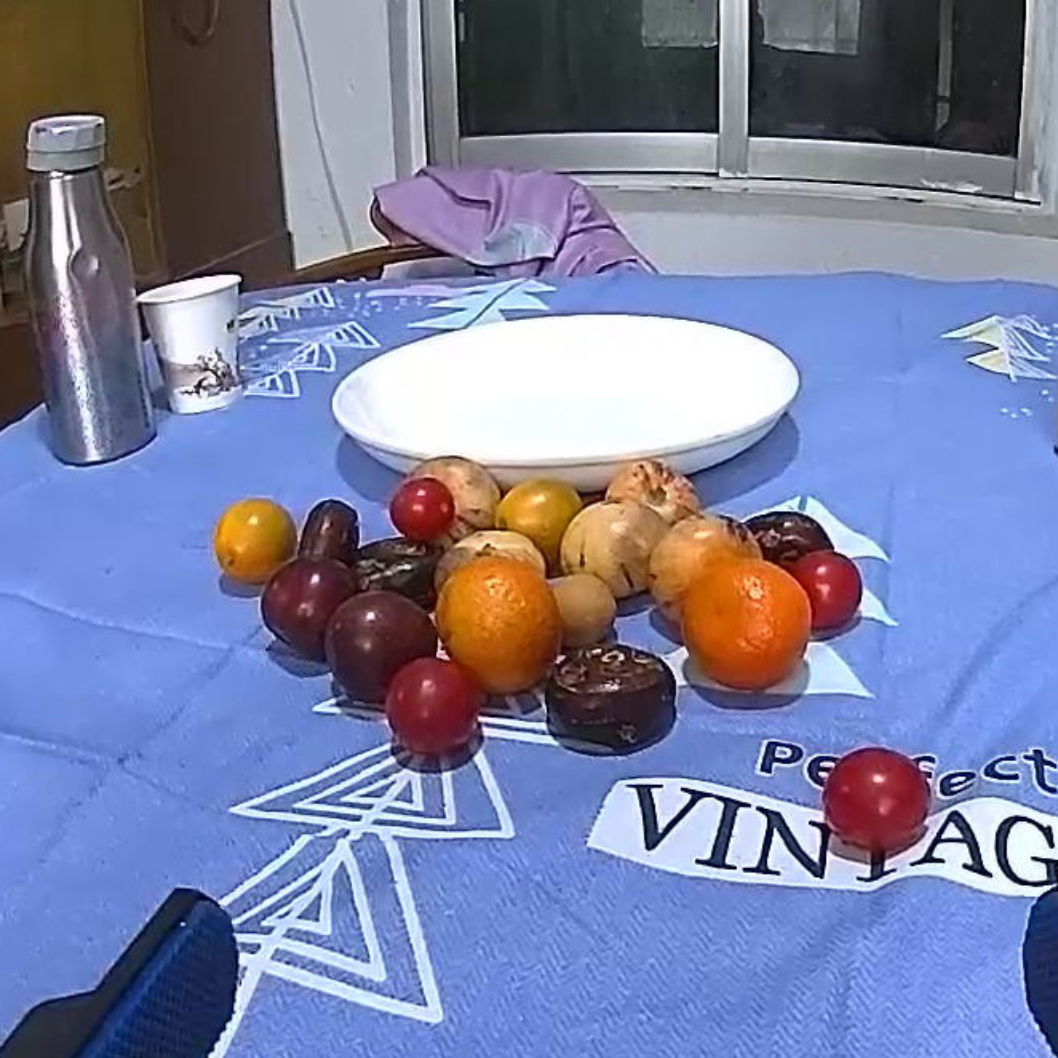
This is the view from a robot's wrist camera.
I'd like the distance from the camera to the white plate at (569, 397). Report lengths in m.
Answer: The distance from the camera to the white plate at (569, 397) is 0.588 m.
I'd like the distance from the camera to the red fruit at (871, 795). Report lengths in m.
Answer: The distance from the camera to the red fruit at (871, 795) is 0.272 m.
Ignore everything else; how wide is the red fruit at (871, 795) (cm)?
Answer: Edge to edge, the red fruit at (871, 795) spans 3.1 cm.
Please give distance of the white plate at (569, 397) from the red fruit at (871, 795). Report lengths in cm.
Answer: The white plate at (569, 397) and the red fruit at (871, 795) sit about 38.1 cm from each other.
